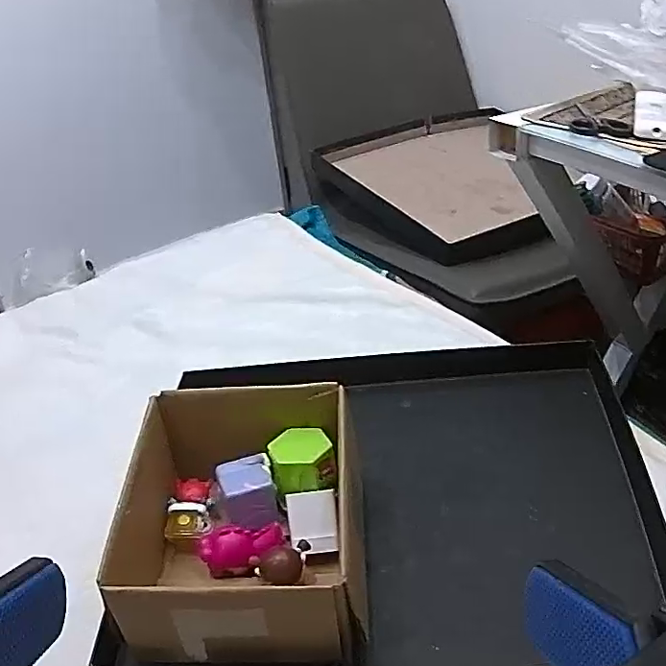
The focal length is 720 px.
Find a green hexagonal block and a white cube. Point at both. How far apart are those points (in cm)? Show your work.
Green hexagonal block: pixel (299, 458), depth ~ 55.2 cm
White cube: pixel (312, 518), depth ~ 53.5 cm
Offset in the image plane ~ 4.5 cm
Depth offset = 55.2 - 53.5 = 1.7 cm
Straight-line distance = sqrt(offset in the image plane**2 + depth offset**2) = sqrt(4.5**2 + 1.7**2) = 4.8 cm
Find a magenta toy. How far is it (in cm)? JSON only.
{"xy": [235, 549], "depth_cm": 52.1}
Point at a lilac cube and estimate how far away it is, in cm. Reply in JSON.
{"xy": [247, 489], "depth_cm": 54.2}
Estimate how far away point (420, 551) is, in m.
0.543
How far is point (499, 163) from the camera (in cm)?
117.1
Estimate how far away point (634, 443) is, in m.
0.557
